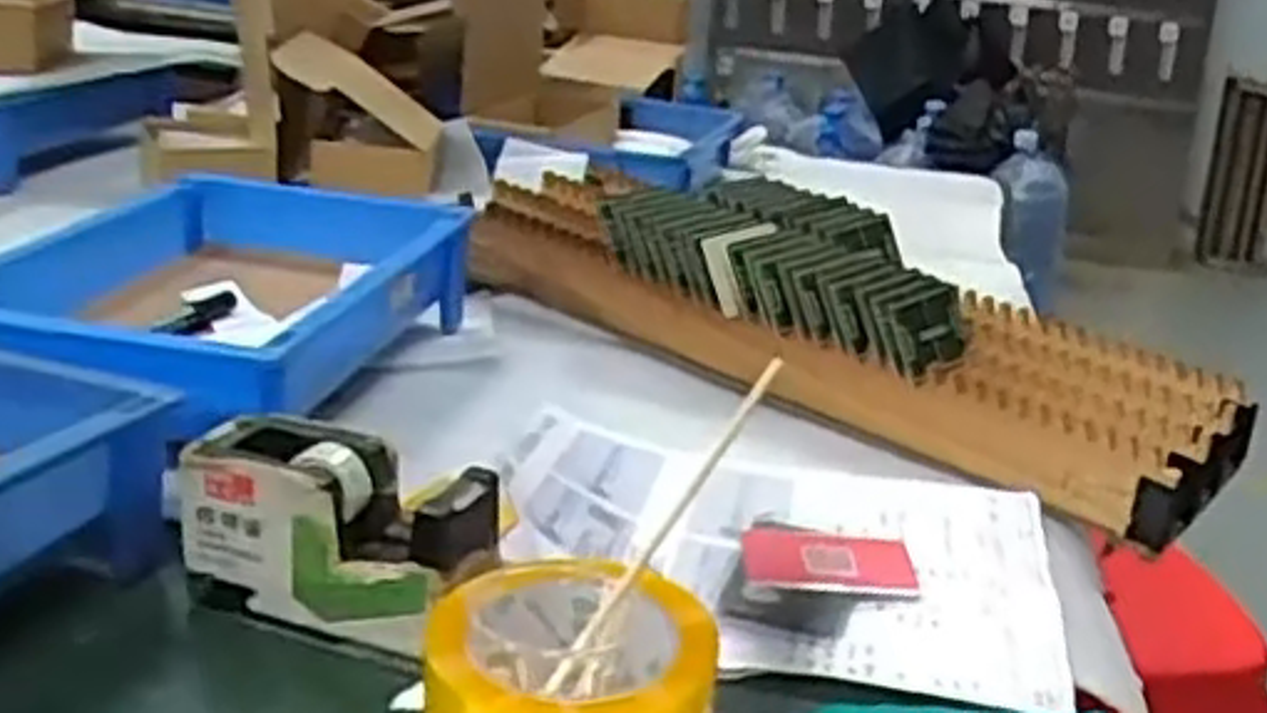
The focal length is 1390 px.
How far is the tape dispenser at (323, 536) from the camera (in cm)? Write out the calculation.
Edges: (173, 469), (496, 560)
Physical size ≈ 15.0 cm
Size in the image = √((496 − 173)² + (560 − 469)²) = 336 px
Distance from the camera = focal length × physical size / size in the image = 1390 × 15.0 / 336 = 62.1 cm
